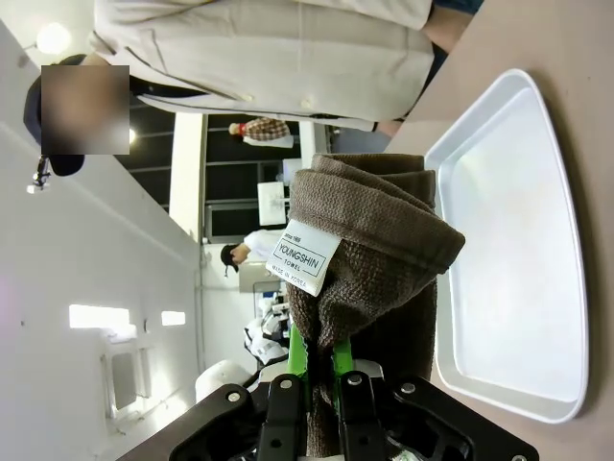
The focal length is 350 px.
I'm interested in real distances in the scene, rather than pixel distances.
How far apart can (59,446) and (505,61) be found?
2.673 meters

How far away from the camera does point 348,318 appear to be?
11.5 cm

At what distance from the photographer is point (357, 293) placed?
111mm

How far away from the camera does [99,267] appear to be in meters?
2.583

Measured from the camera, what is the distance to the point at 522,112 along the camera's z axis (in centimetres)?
31.2

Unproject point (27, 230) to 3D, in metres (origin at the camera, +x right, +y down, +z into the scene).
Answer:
(-1.703, -0.045, 1.647)

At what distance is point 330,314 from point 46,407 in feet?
7.806

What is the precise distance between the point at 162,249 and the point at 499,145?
437.0cm

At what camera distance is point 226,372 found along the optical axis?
1.087 meters

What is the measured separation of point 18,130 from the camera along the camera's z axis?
1.523 metres

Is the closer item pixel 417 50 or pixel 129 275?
pixel 417 50

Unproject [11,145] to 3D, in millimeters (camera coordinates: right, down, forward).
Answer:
(-1731, -537, 1463)

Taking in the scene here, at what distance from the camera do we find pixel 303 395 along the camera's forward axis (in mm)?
94

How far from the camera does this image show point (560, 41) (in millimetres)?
230

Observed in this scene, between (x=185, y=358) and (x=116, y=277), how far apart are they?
219.9cm

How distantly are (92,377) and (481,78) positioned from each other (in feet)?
9.539

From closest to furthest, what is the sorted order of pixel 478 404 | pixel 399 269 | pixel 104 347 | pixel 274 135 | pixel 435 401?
pixel 435 401 → pixel 399 269 → pixel 478 404 → pixel 104 347 → pixel 274 135

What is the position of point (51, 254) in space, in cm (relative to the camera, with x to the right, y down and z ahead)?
(-170.3, 11.0, 189.6)

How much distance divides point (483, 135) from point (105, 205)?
10.145 ft

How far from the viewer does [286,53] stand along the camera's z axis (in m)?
0.545

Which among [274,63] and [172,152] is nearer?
[274,63]

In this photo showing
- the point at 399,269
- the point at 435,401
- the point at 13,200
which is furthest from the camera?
the point at 13,200

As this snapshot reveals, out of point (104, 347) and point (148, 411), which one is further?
point (148, 411)
